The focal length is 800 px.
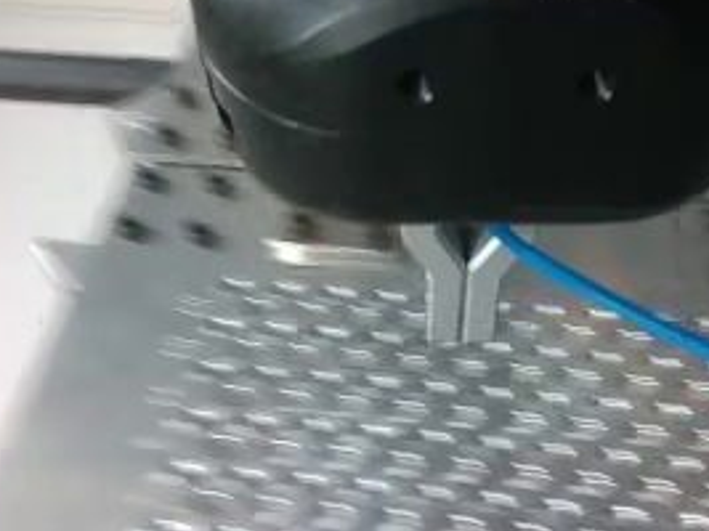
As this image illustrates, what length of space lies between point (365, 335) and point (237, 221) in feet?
0.268

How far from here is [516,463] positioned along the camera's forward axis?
261 mm

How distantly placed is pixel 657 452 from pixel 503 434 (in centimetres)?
5.1

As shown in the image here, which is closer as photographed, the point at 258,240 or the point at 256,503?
the point at 256,503

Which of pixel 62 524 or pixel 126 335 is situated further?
pixel 126 335

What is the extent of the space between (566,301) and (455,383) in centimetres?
5.7

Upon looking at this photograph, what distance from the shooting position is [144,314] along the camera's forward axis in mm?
312

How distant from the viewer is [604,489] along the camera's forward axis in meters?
0.253

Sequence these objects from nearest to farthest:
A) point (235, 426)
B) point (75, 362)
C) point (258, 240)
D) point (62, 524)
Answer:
point (62, 524)
point (235, 426)
point (75, 362)
point (258, 240)

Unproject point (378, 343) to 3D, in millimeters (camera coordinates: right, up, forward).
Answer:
(9, -29, 296)

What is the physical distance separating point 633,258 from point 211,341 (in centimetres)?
16.8

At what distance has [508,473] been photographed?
258 mm

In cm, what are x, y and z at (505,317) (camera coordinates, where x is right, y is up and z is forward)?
(5.7, -2.0, 30.1)

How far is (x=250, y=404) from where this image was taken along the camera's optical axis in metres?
0.282

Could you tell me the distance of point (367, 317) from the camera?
305 millimetres

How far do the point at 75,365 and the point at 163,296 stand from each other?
0.041 metres

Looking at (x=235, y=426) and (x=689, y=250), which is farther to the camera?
(x=689, y=250)

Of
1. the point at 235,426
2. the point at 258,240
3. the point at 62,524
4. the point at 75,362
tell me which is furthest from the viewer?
the point at 258,240

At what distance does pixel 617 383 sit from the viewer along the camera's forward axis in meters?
0.278

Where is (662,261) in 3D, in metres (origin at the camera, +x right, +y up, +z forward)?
(0.123, 0.002, 0.315)

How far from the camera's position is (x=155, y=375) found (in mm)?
293

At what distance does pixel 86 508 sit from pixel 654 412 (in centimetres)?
18.9

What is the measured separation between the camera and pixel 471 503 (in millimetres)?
252
